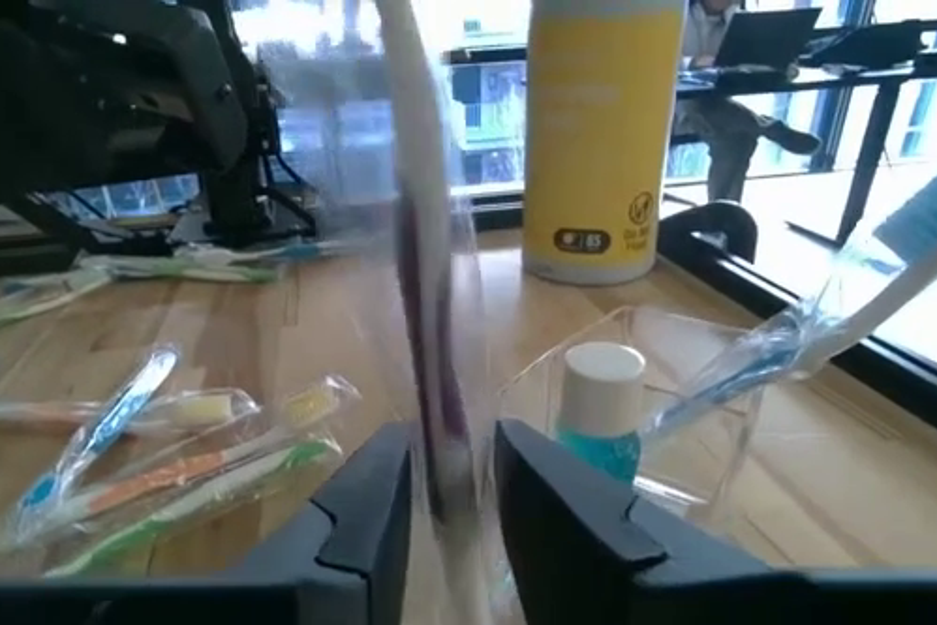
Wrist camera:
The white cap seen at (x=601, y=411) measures 2.2 centimeters across.
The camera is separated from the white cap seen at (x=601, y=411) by 16.8 centimeters.
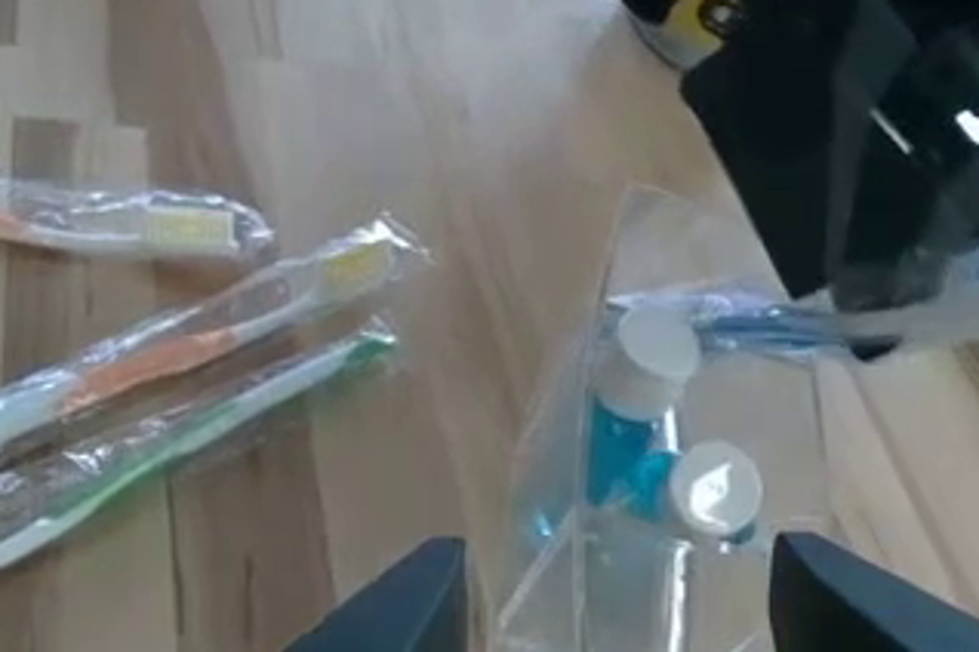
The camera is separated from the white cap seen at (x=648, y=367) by 22.7 centimeters.
